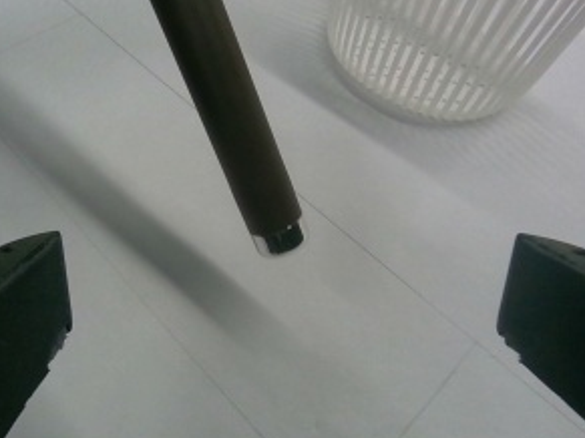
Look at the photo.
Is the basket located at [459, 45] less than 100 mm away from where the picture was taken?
no
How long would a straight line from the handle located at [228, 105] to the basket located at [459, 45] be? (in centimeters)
14.3 cm
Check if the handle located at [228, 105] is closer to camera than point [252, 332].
yes
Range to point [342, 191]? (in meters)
0.228 m
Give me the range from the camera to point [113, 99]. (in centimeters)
24.3 cm
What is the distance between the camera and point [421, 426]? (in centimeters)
17.4 cm
